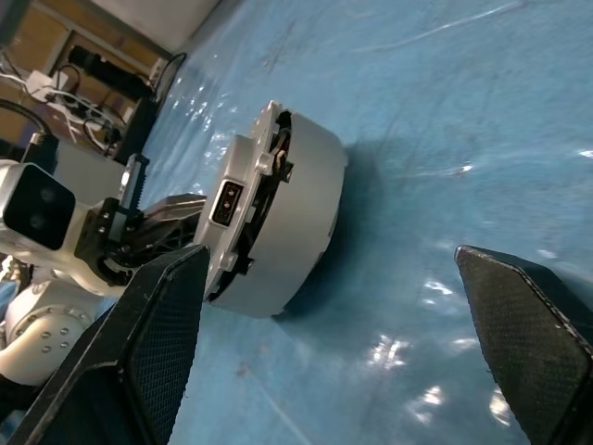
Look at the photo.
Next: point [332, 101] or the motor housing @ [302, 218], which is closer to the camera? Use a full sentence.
Of point [332, 101] and the motor housing @ [302, 218], the lower depth value goes to the motor housing @ [302, 218].

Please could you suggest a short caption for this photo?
Robot workspace seen from a gripper's camera

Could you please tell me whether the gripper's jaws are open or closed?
The gripper's jaws are open, with a wide gap between them.

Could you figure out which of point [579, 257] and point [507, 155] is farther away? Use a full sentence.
Depth comparison of point [579, 257] and point [507, 155]: the farther is point [507, 155].

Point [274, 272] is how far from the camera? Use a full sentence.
In camera coordinates, point [274, 272] has a depth of 136 millimetres.

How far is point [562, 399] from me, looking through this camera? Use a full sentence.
From where the picture was taken, point [562, 399] is about 61 millimetres away.

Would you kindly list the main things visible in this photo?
Black gripper jaws, a round silver-grey part, a white robot arm, a blue covering, cables

